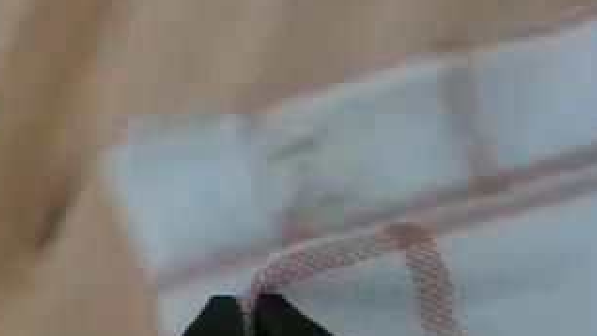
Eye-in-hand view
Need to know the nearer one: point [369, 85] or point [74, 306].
Point [74, 306]

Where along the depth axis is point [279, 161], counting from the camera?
8.3 inches

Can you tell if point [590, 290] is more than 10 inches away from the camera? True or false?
False

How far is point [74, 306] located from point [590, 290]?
6.1 inches

